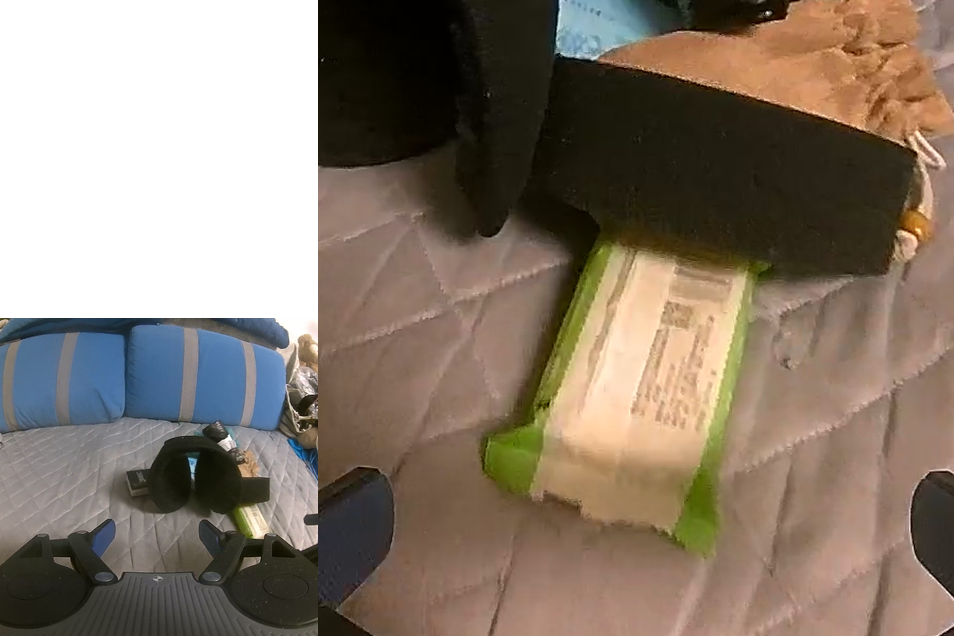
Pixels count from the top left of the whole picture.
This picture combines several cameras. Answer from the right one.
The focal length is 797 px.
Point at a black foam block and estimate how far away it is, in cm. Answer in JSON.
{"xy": [731, 175], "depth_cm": 21.2}
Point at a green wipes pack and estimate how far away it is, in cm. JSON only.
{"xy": [636, 388], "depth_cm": 20.3}
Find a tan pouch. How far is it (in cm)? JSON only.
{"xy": [869, 59], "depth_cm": 25.9}
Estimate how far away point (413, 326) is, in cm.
23.4
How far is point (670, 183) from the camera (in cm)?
21.3
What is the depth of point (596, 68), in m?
0.209
